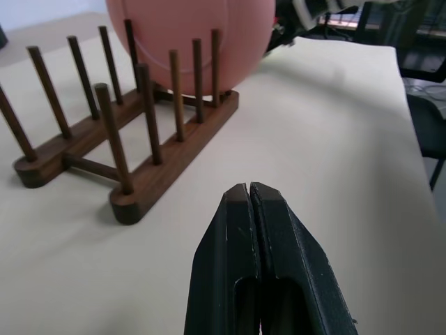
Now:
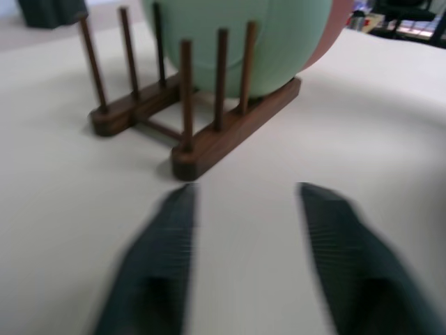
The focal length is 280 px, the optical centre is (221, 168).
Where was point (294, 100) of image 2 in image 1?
[234, 114]
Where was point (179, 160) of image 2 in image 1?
[119, 203]
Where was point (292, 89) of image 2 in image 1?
[230, 104]
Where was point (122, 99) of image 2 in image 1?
[50, 142]
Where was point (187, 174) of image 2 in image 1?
[129, 217]
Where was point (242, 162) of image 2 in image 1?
[187, 191]
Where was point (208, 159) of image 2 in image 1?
[151, 195]
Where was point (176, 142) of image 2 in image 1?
[117, 180]
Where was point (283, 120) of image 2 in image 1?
[226, 137]
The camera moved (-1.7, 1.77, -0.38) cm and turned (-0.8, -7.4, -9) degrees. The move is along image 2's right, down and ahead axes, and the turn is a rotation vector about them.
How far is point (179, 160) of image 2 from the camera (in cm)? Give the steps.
Match in image 1: (119, 203)
Lens distortion: small
Without the rotation = (119, 203) rotated by (0.8, 7.4, 9) degrees = (155, 185)
Disparity in y = 185 − 160 = 25 px
Pixels from centre = 185 − 168 = 17 px
Depth = (focal length × move down − pixels from centre × move ahead) / disparity = (280 × 1.77 − 17 × (-0.38)) / 25 = (495.6 − (-6.46)) / 25 = 502.06 / 25 = 20.1 cm
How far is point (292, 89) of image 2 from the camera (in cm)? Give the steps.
Match in image 1: (230, 104)
Lens distortion: small
Without the rotation = (230, 104) rotated by (0.8, 7.4, 9) degrees = (277, 104)
Disparity in x = 277 − 292 = -15 px
Pixels from centre = 277 − 221 = 56 px
Depth = (focal length × move right − pixels from centre × move ahead) / disparity = (280 × (-1.7) − 56 × (-0.38)) / (-15) = (-476 − (-21.28)) / (-15) = -454.72 / (-15) = 30.3 cm
